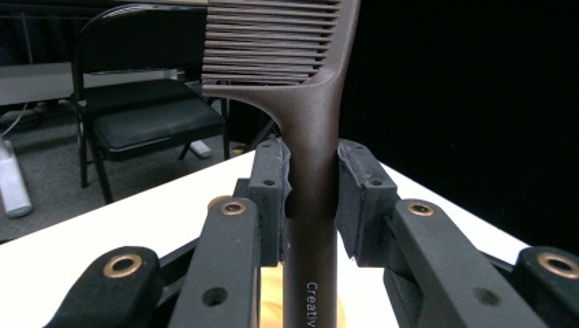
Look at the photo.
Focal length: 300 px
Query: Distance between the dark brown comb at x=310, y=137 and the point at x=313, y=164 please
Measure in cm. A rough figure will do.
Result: about 1 centimetre
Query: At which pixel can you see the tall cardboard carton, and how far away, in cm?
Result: I'd need a view that shows the tall cardboard carton, and this one doesn't.
